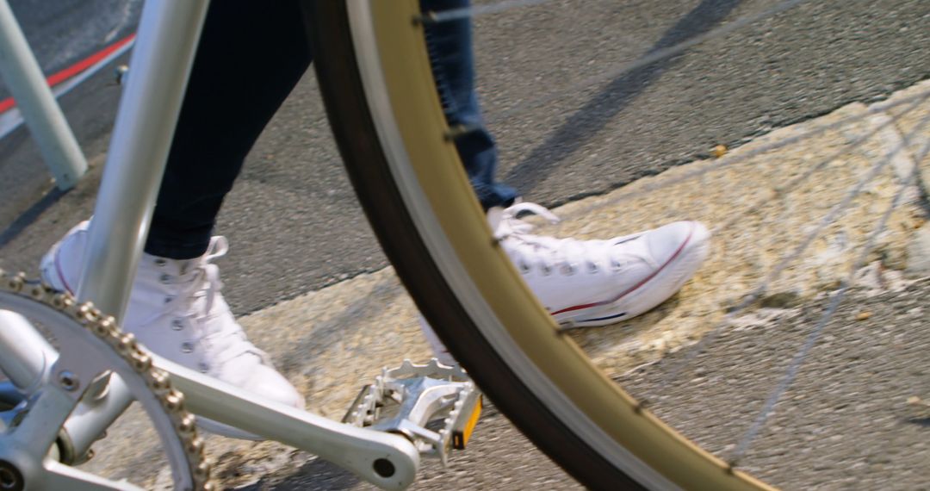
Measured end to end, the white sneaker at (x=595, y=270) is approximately 0.8 feet.
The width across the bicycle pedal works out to 0.3 feet.
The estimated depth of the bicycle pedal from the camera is 3.9 feet.
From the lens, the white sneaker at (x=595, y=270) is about 4.4 feet away.
